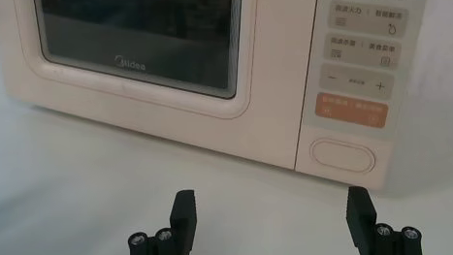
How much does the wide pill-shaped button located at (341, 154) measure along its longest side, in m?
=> 0.056 m.
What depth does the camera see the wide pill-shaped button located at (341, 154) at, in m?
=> 0.340 m.
